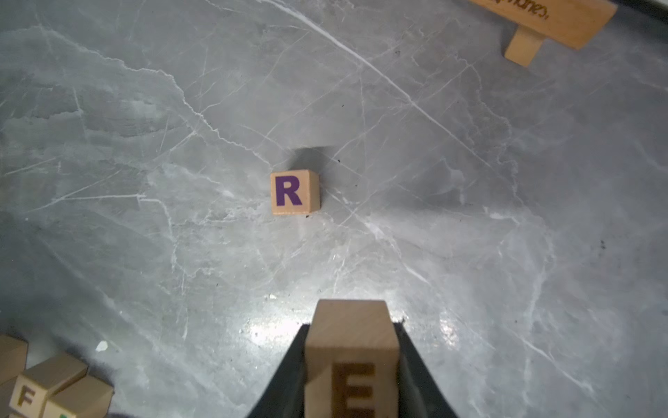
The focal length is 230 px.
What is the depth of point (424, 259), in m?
0.18
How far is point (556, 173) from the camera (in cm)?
17.2
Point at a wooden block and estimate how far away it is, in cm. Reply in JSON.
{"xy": [351, 346], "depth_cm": 7.0}
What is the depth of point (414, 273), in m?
0.19
